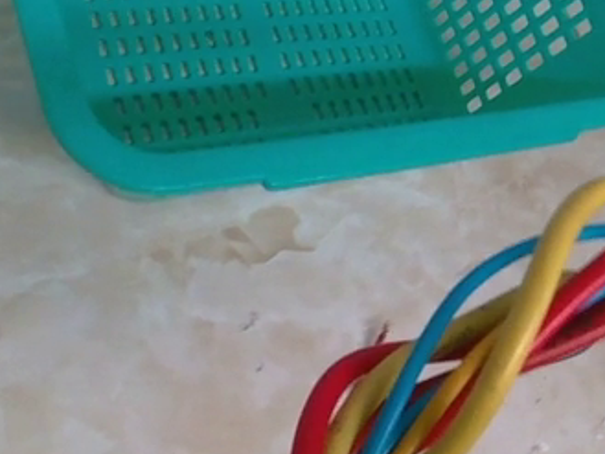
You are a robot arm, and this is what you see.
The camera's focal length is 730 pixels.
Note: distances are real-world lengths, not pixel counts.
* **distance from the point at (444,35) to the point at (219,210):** 165 mm
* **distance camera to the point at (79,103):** 222 mm
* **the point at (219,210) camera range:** 343 mm
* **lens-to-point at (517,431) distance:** 360 mm
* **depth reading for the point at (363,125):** 387 mm
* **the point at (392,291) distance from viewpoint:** 362 mm
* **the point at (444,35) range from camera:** 410 mm
